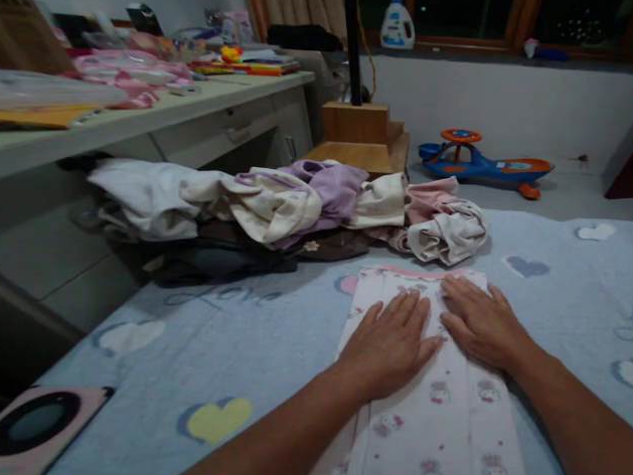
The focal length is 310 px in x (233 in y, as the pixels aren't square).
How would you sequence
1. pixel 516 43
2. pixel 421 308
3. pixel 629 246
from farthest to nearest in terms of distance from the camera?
pixel 516 43, pixel 629 246, pixel 421 308

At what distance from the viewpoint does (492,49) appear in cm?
150.6

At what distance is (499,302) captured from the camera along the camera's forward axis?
0.37m

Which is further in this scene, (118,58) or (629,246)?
(118,58)

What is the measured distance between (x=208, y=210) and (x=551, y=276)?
558 mm

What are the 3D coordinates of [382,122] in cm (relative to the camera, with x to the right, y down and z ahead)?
(19.0, -45.3, 89.2)

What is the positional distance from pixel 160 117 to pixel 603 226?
0.83 metres

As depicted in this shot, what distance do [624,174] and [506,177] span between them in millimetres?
698

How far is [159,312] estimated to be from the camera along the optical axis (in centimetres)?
50.0

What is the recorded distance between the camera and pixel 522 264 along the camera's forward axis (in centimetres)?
46.6

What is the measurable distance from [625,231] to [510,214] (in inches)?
9.07

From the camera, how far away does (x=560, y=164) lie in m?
1.80

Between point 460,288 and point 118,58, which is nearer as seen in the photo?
point 460,288

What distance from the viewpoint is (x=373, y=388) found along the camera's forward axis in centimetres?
30.1

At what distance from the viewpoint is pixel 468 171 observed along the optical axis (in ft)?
5.70

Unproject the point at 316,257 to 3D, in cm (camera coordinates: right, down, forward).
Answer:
(0.4, 4.2, 52.9)

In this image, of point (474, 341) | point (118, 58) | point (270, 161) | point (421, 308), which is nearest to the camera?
point (474, 341)

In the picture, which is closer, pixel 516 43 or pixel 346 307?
pixel 346 307

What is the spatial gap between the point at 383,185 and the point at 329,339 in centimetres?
30.9

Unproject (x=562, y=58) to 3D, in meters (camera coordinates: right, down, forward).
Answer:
(1.368, -1.375, 1.400)

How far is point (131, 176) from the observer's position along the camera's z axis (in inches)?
18.97

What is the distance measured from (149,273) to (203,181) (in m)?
0.20

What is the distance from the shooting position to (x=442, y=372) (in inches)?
13.10
